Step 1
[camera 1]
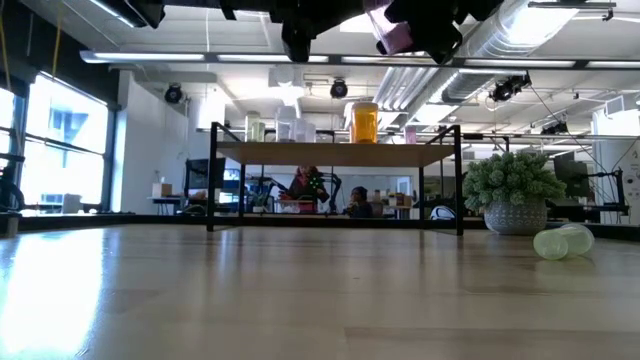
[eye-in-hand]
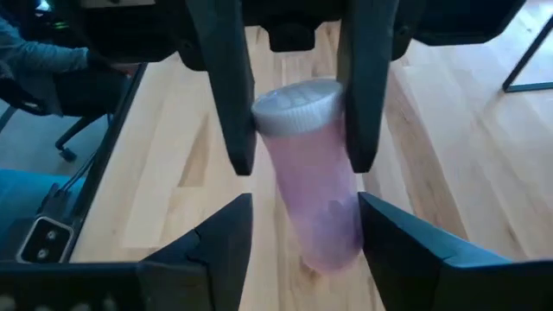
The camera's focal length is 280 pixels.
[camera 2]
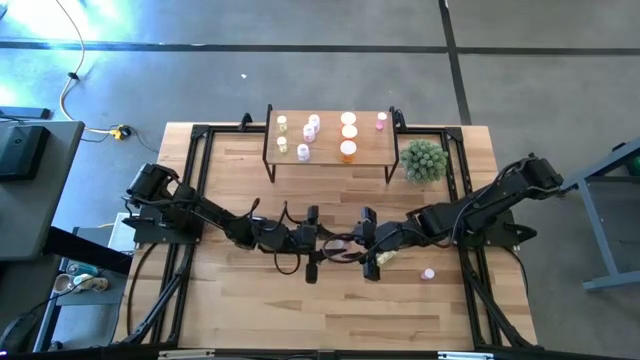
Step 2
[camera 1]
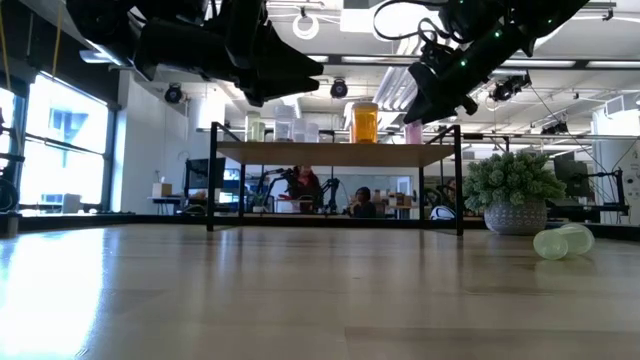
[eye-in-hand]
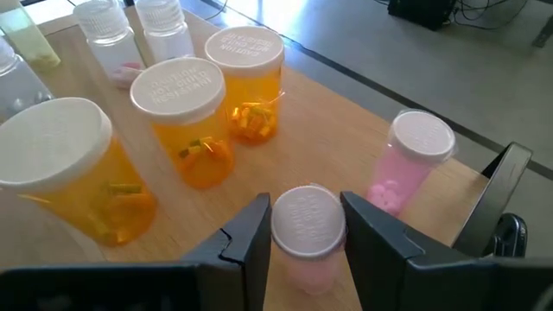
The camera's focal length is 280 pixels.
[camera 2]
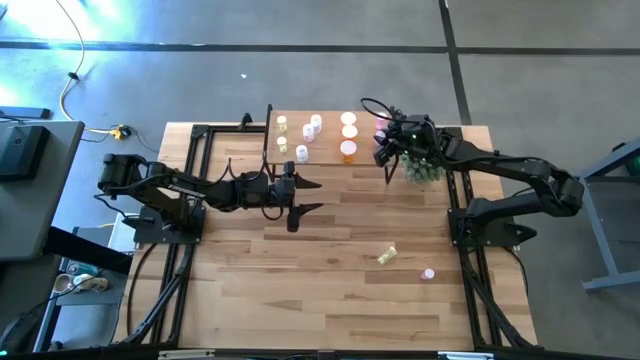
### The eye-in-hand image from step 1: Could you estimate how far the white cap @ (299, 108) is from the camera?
7.7 centimeters

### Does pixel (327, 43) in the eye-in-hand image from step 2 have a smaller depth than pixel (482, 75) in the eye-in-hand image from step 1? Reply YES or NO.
NO

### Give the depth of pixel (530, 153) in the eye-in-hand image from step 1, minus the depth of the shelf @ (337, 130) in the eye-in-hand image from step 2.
10.4 centimeters

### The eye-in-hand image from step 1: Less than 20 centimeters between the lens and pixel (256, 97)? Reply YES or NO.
NO

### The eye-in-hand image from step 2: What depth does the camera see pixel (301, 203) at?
9.9 centimeters

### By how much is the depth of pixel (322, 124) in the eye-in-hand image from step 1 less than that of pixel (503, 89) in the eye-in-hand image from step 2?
173.1 centimeters

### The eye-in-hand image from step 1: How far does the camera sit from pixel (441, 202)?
28.9 centimeters

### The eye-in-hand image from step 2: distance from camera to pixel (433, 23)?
230.7 centimeters

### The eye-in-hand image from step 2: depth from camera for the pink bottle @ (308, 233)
9.2 centimeters

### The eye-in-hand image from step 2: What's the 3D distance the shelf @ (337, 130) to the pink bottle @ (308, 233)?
12.8 centimeters

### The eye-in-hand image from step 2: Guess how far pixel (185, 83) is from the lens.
13.9 centimeters

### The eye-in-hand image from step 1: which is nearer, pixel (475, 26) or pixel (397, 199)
Pixel (475, 26)

